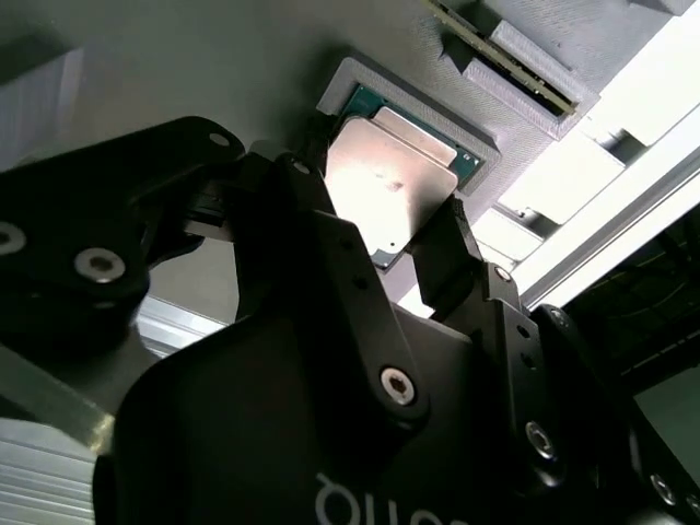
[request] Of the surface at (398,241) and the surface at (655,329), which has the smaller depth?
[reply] The surface at (398,241)
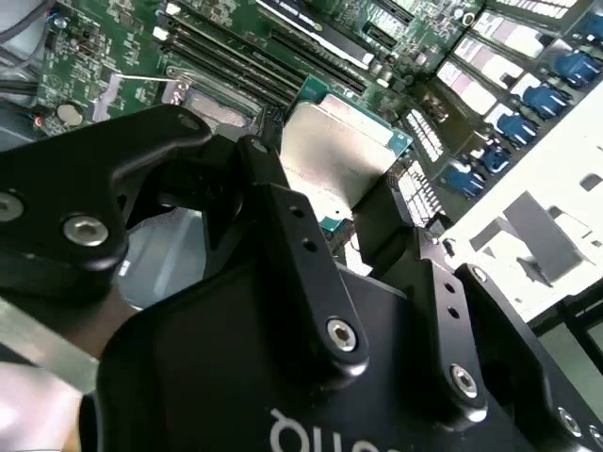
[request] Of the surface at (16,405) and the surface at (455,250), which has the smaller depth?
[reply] The surface at (455,250)
